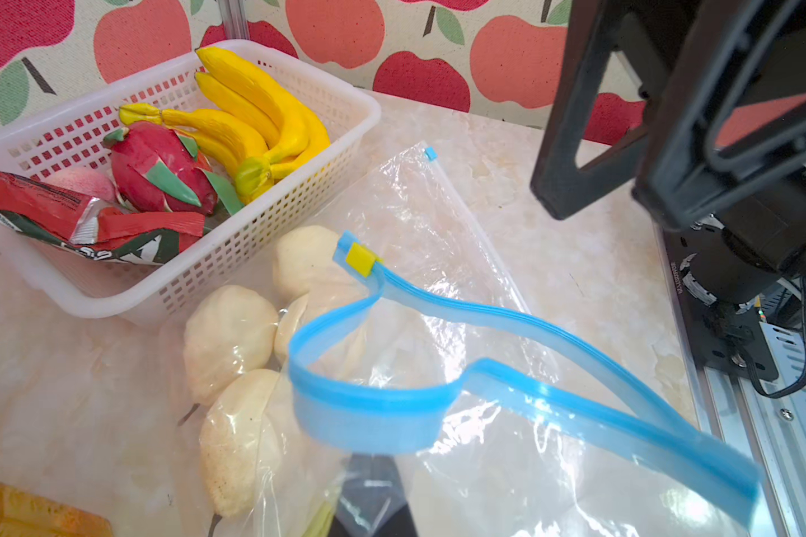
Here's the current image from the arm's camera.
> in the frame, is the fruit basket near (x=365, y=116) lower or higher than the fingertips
higher
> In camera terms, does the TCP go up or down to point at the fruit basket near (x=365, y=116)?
up
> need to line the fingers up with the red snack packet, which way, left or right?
left
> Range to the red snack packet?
~10.0 inches
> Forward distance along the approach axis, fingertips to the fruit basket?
~15.5 inches
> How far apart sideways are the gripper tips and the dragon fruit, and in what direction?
left 8.2 inches
